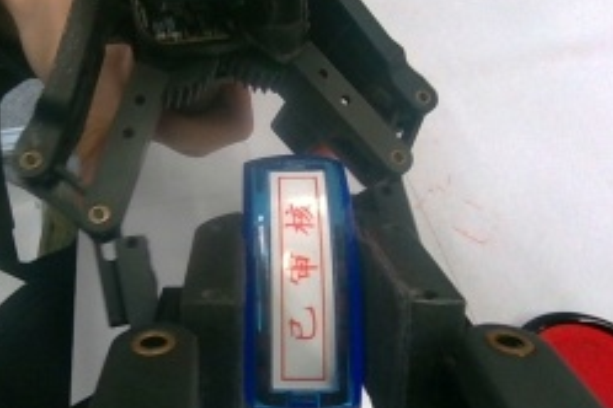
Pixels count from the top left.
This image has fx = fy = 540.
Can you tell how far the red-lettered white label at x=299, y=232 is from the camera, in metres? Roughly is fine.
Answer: 0.09
